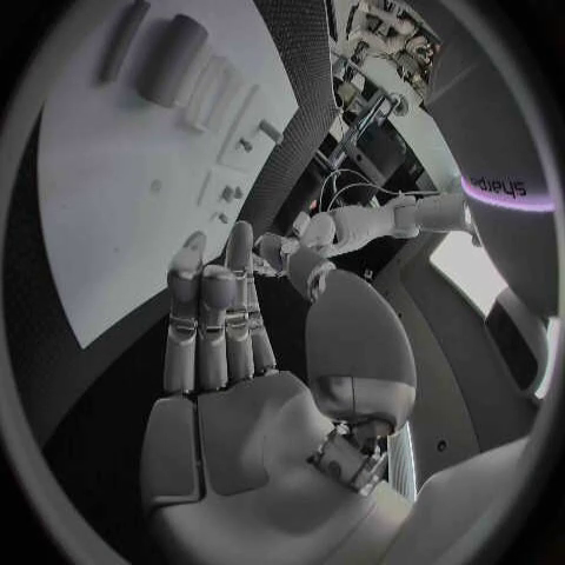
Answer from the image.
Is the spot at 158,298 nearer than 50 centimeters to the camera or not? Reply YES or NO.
YES
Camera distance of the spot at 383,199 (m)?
2.124 meters
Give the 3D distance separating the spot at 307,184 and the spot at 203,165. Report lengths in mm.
1307 millimeters
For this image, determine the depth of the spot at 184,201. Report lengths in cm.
19.9 centimeters
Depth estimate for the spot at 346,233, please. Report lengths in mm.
419 millimeters
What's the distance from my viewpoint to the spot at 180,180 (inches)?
6.6 inches
